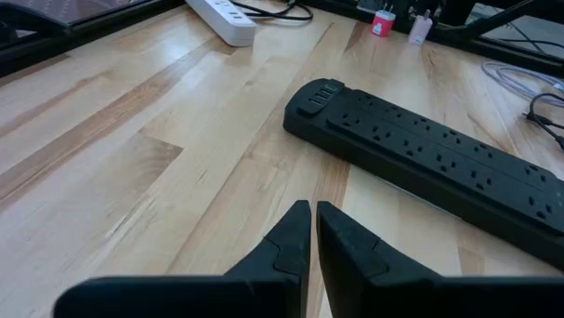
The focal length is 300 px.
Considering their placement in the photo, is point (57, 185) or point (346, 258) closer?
point (346, 258)

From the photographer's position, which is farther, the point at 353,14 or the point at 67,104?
the point at 353,14

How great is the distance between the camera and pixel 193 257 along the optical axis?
19.1cm

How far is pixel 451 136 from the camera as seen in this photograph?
299mm

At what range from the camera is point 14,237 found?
18.1 cm

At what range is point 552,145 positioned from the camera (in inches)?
14.96

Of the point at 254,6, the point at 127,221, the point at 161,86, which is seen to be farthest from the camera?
the point at 254,6

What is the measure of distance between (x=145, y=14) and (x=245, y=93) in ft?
0.791

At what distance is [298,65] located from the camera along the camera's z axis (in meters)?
0.424

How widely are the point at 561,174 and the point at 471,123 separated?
0.109 m

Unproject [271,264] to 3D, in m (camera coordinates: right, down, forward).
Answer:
(-0.002, 0.022, 0.062)

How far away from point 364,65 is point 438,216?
288 mm

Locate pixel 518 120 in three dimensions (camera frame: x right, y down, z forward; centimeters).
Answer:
(33.5, -5.5, 41.9)

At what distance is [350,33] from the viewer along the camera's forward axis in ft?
1.858

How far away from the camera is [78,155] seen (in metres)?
0.236

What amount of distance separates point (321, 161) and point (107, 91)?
0.737 feet

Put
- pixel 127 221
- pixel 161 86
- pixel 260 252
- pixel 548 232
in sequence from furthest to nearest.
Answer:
1. pixel 161 86
2. pixel 548 232
3. pixel 127 221
4. pixel 260 252

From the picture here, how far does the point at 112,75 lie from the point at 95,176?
151 millimetres

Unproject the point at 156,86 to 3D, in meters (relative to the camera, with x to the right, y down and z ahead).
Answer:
(-0.135, -0.079, 0.326)

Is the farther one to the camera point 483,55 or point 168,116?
point 483,55

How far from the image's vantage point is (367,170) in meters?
0.277

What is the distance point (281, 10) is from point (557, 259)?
0.563 metres

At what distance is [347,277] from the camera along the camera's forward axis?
6.9 cm
